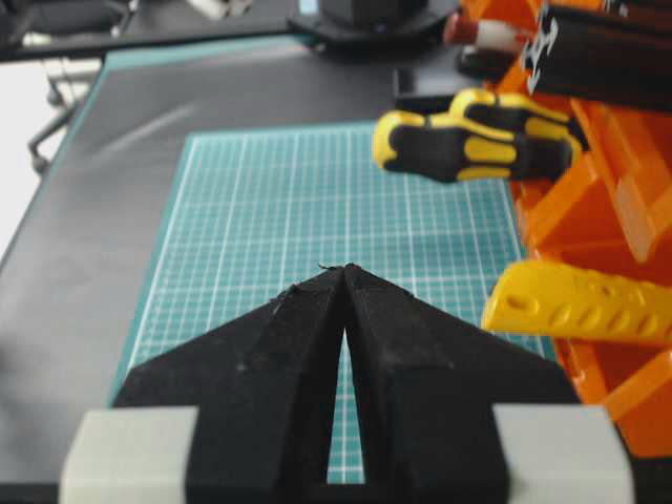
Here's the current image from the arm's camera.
From the viewpoint of this shot, is the surface at (151, 407) under 3.2 centimetres away? Yes or no?
=> no
How far does the cutting mat at (263, 232) lie from the point of view of this shot? Roughly is fine. Don't use digits.
=> fifty-five centimetres
Please tell me whether the surface at (318, 226) or the surface at (26, 410) is farther from the camera.
=> the surface at (318, 226)
How far is the surface at (96, 256) from me, looking through this camera? Roughly is fine. Don't use digits.
=> fifty-five centimetres
The surface at (38, 114) or the surface at (557, 461), which one's closer?
=> the surface at (557, 461)
